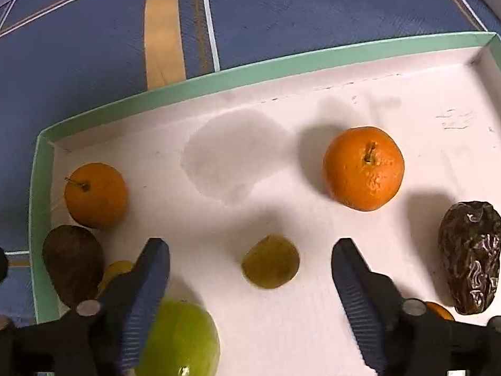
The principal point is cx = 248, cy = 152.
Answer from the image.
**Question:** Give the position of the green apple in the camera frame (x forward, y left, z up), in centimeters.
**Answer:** (11.3, 2.8, -7.8)

